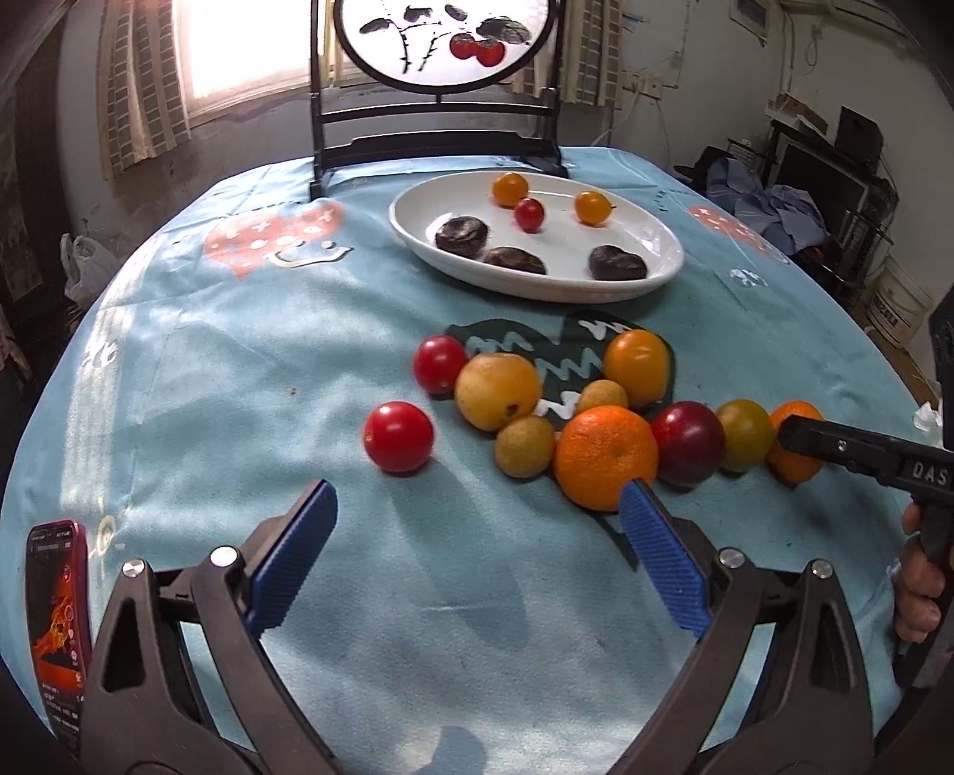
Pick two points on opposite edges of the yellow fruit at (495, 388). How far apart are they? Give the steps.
True size ≈ 4.0 cm
Edges: (458, 409), (535, 367)
Apparent size = √((535 − 458)² + (409 − 367)²) = 88 px
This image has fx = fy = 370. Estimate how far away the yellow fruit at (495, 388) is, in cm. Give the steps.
Distance = focal length × true size ÷ apparent size = 370 × 4.0 ÷ 88 = 16.8 cm
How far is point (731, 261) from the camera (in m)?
0.304
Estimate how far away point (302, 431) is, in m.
0.167
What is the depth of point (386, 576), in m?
0.124
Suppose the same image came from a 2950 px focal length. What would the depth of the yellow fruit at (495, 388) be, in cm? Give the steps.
Distance = focal length × true size ÷ apparent size = 2950 × 4.0 ÷ 88 = 134.1 cm
